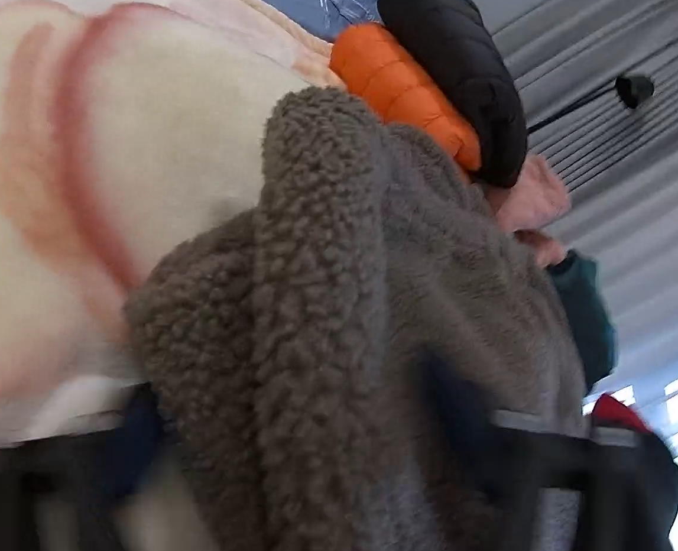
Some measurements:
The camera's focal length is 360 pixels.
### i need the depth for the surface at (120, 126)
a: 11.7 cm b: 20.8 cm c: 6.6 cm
a: 11.7 cm

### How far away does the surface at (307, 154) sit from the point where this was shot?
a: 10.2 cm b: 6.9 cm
a: 10.2 cm

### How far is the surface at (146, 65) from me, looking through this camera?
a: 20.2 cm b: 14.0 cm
b: 14.0 cm

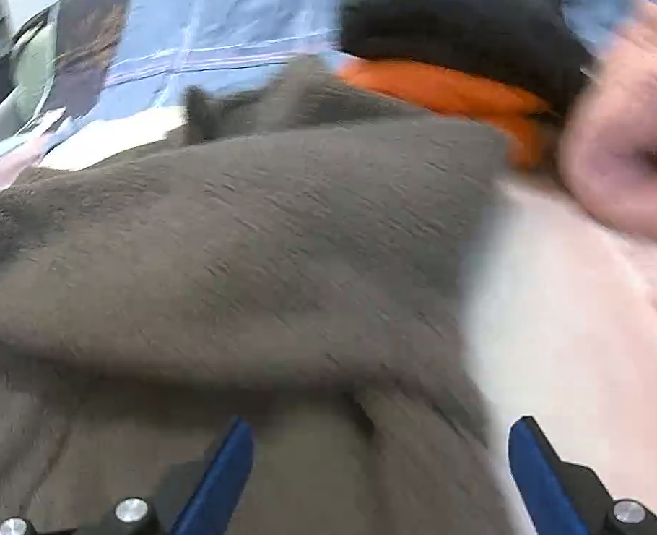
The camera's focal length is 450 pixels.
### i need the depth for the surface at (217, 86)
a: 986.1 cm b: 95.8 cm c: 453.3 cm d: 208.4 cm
b: 95.8 cm

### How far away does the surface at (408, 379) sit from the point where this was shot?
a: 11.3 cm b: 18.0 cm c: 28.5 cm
b: 18.0 cm

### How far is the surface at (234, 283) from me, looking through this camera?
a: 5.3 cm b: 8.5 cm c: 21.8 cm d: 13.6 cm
c: 21.8 cm

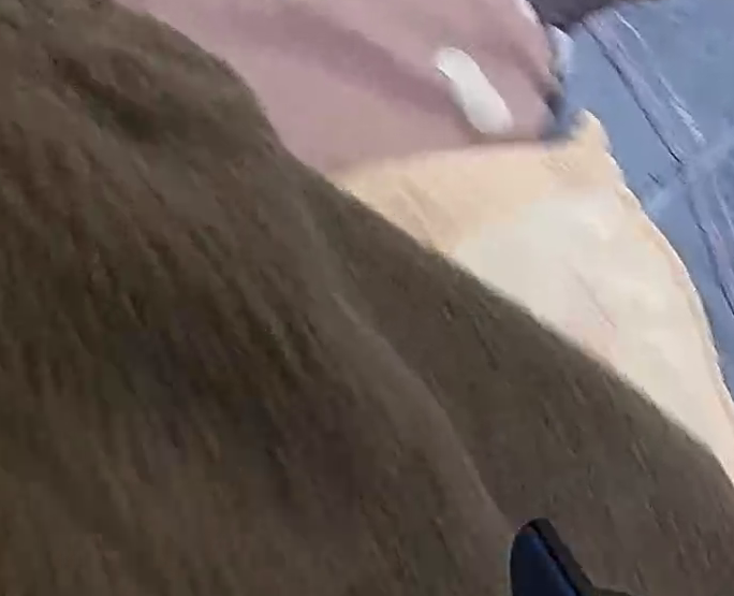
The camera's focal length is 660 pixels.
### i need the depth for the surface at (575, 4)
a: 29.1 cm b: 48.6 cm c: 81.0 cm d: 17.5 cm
c: 81.0 cm

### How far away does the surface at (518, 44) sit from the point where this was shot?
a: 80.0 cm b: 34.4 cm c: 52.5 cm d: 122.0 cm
c: 52.5 cm

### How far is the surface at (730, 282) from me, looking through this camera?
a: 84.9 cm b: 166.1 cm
a: 84.9 cm

